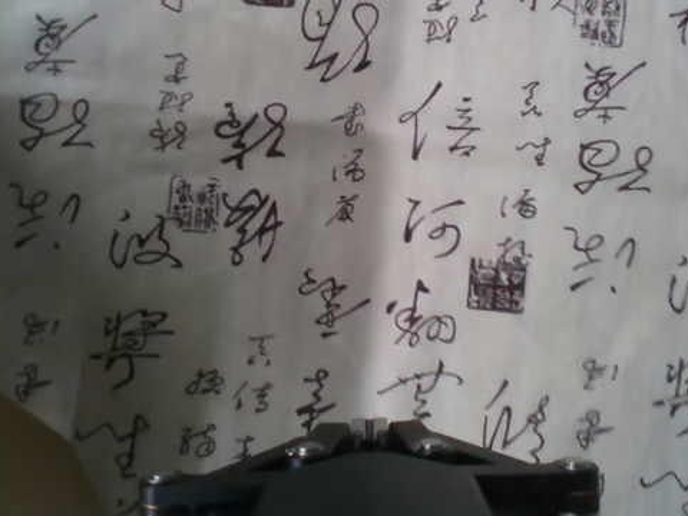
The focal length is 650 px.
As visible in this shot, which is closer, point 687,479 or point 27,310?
point 687,479

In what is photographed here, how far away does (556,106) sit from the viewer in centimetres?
35.4

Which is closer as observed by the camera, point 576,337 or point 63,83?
point 576,337

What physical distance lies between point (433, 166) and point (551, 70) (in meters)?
0.085

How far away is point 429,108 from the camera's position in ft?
1.174

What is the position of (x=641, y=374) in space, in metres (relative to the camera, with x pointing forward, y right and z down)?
(0.345, 0.162, 0.064)

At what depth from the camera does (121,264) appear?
1.198 feet

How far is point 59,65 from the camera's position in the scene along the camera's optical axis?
0.372 metres

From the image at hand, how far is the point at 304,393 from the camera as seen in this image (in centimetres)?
35.6

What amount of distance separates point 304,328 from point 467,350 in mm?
90

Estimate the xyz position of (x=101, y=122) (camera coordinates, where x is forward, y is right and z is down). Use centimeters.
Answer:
(36.8, -13.4, -7.5)

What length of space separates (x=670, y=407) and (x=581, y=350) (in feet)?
0.184

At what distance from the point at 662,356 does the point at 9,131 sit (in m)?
0.380

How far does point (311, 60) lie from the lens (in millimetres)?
364

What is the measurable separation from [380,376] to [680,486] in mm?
171

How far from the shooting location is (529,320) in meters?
0.350

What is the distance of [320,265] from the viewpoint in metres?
0.358

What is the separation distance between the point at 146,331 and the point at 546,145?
0.243m

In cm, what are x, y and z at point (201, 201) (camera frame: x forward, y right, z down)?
(36.5, -7.9, -3.2)

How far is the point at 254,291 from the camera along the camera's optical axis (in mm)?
360
